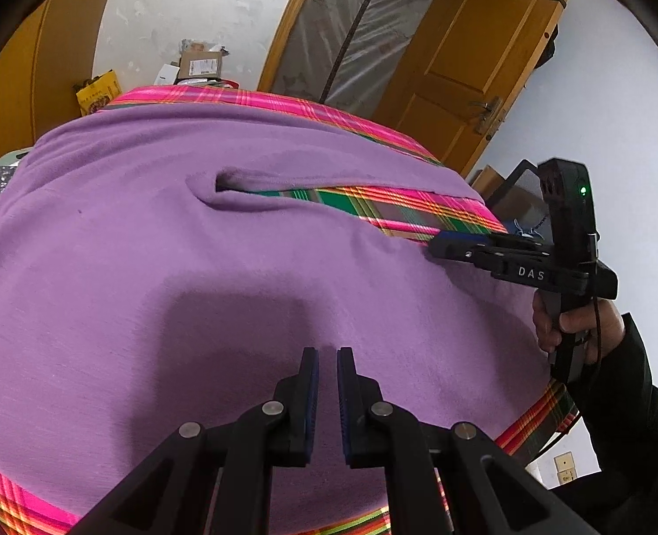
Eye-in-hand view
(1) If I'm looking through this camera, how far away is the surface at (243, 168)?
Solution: Roughly 9.1 inches.
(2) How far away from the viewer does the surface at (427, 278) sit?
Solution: Roughly 8.7 inches.
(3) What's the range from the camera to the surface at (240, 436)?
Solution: Roughly 2.4 inches.
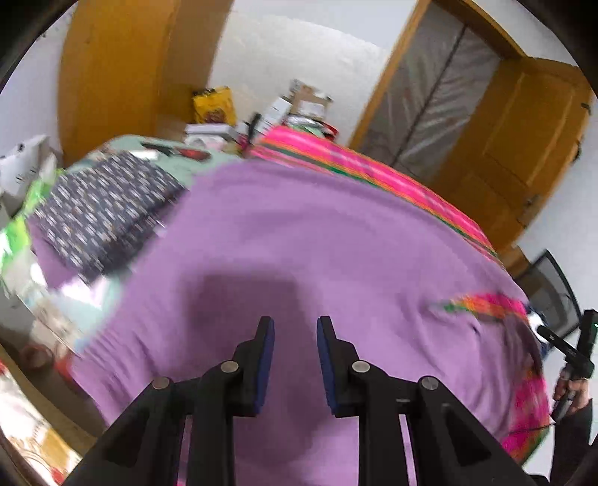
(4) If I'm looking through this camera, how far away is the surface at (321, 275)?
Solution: Roughly 8.3 inches.
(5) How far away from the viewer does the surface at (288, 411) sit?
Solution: Roughly 4.9 inches.
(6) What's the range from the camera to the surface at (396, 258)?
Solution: Roughly 10.7 inches.
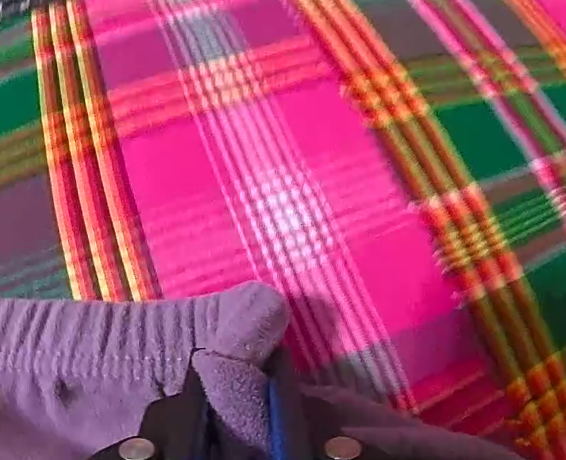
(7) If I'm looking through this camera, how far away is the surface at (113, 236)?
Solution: Roughly 6.1 inches.
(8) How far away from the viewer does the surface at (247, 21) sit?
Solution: Roughly 8.0 inches.
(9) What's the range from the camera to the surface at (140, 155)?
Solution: Roughly 6.7 inches.
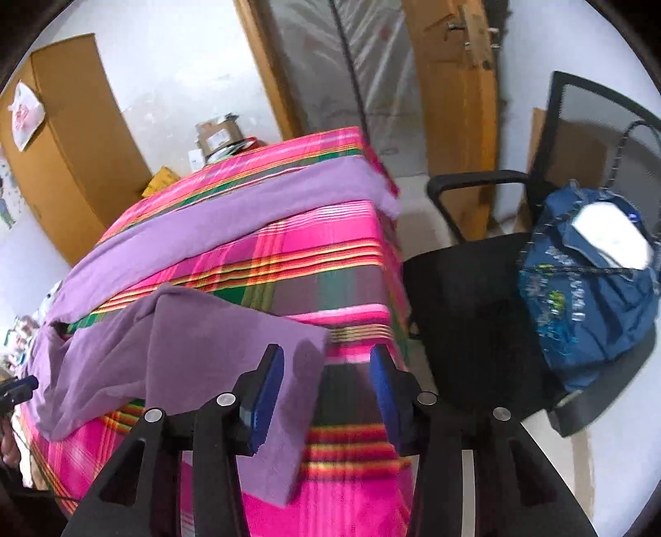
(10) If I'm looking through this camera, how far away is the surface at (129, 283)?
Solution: Roughly 10.4 inches.
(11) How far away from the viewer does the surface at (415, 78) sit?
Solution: Roughly 44.4 inches.
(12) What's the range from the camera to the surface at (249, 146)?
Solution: Roughly 44.6 inches.
